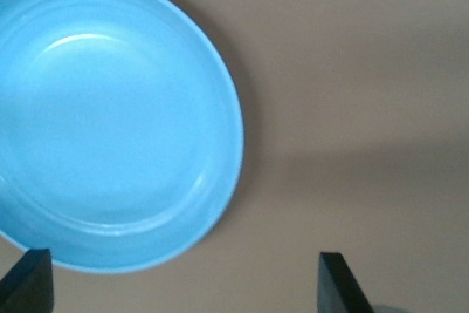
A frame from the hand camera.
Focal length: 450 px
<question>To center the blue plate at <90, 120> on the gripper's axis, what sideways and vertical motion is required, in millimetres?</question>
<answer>Jog 73 mm left and 29 mm up.</answer>
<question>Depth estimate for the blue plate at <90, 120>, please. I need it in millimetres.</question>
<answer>298 mm or so.</answer>
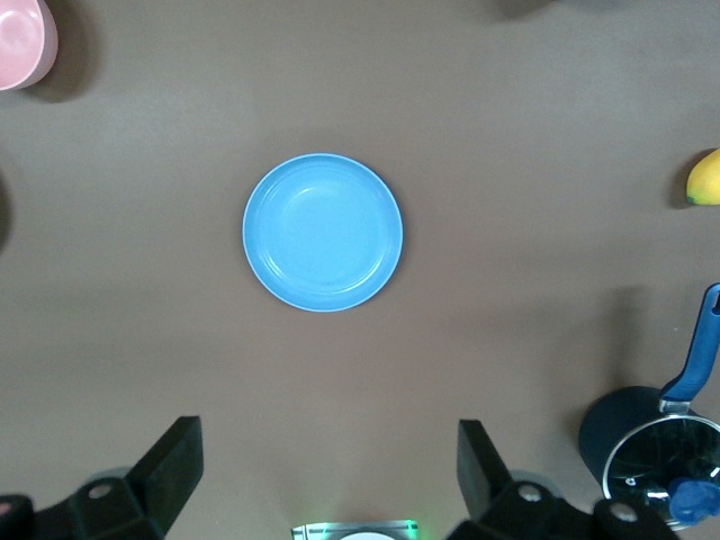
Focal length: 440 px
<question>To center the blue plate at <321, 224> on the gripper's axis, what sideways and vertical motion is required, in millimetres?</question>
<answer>Jog 38 mm left and 74 mm up.</answer>
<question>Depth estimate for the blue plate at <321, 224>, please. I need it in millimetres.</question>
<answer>550 mm or so.</answer>
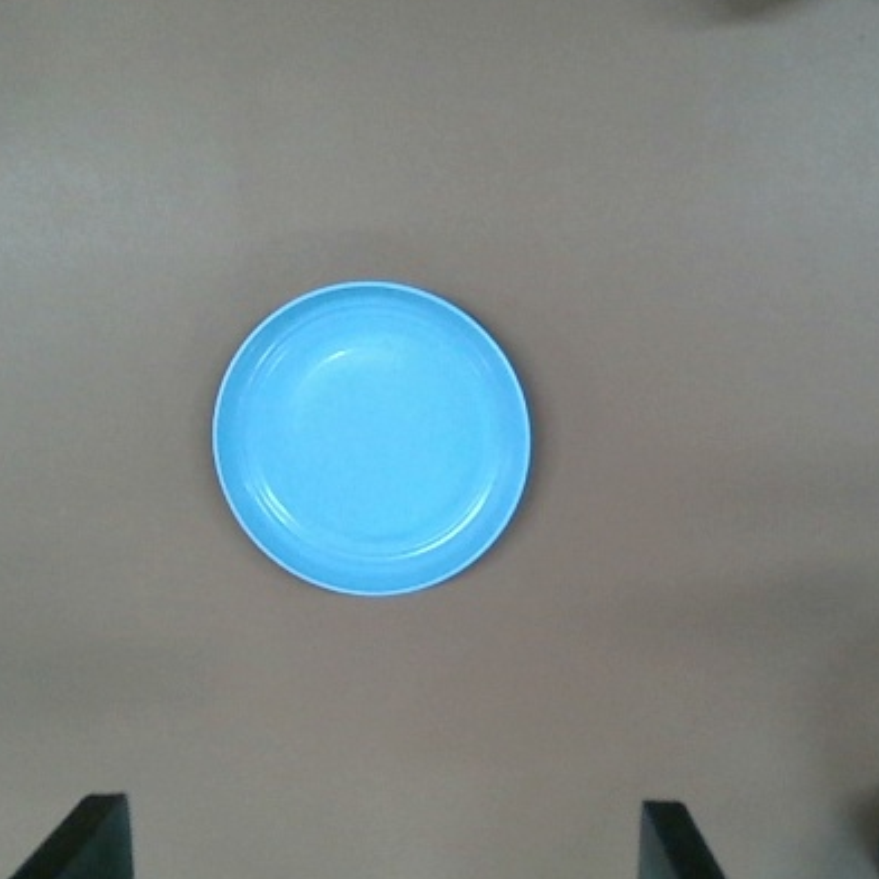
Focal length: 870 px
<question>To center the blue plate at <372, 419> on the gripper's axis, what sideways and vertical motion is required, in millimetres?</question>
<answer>Jog 35 mm left and 70 mm up.</answer>
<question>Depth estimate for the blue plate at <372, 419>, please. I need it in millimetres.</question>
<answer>552 mm or so.</answer>
